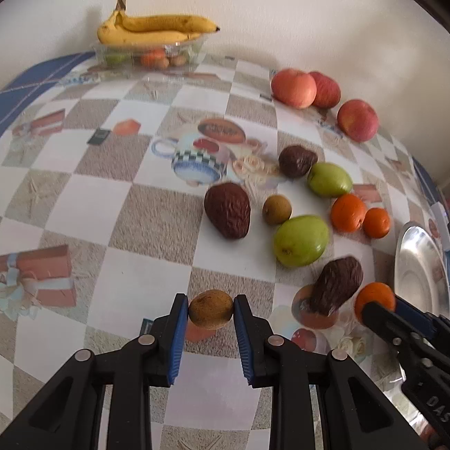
Can you estimate how wide the dark brown fruit at (x=226, y=202) actually is? No need to be exact. Say it as you would aloud.
Thirty-four millimetres
Which is the more faraway one, the small brown fruit at (x=211, y=310) or the small brown kiwi at (x=276, y=210)?
The small brown kiwi
What's the distance to the dark brown fruit at (x=226, y=202) from the camera position? No need to be exact. Say it as you would aloud.
One hundred forty-nine millimetres
